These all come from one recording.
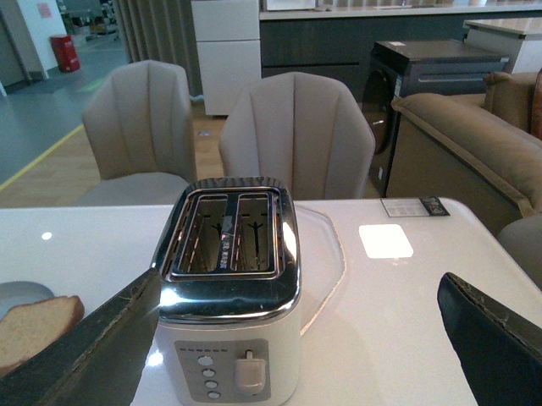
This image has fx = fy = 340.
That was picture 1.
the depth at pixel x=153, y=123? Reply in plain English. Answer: Depth: 1439 mm.
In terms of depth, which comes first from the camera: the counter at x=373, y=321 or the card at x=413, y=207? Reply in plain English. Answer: That's the counter.
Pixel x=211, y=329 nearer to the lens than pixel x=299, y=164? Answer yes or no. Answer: Yes
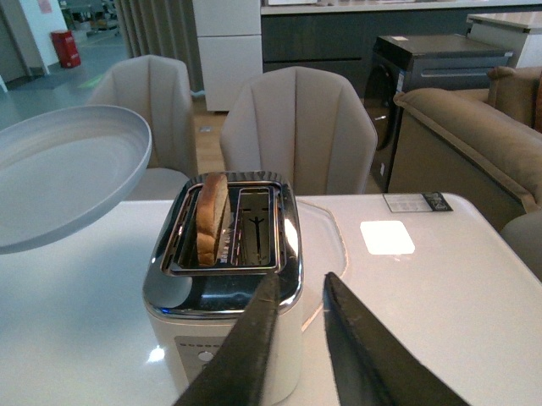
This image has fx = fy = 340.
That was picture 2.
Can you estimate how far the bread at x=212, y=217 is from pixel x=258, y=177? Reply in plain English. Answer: About 134 mm.
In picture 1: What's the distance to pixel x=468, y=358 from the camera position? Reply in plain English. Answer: Roughly 86 mm.
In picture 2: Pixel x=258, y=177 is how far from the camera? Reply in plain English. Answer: Roughly 465 mm.
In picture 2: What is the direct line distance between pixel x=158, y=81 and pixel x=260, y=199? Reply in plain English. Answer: About 1139 mm, straight-line.
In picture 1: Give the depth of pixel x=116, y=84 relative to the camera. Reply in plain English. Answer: Somewhere near 1384 mm.
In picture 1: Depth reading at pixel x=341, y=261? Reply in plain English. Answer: Roughly 614 mm from the viewpoint.
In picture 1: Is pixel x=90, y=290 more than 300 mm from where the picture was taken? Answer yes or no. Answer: Yes
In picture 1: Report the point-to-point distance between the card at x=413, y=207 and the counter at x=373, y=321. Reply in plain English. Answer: roughly 344 mm
